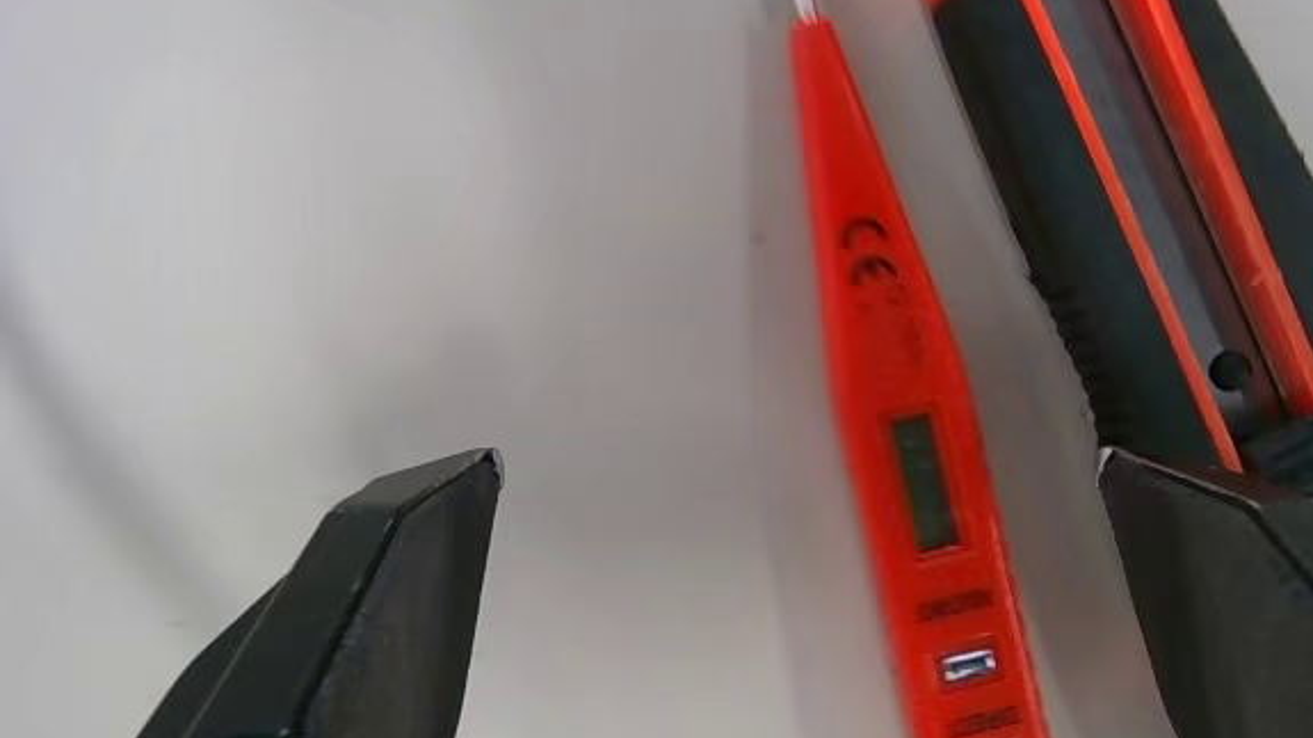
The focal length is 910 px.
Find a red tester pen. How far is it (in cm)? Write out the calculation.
Pixel: (909, 455)
Edge pixels: (830, 368), (954, 339)
Span in pixels = sqrt((954 - 830)^2 + (368 - 339)^2) = 127 px
Actual span: about 1.5 cm
Depth = focal length * actual span / span in pixels = 910 * 1.5 / 127 = 10.7 cm
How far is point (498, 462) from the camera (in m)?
0.11
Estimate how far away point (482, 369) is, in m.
0.12
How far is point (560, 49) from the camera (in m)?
0.11
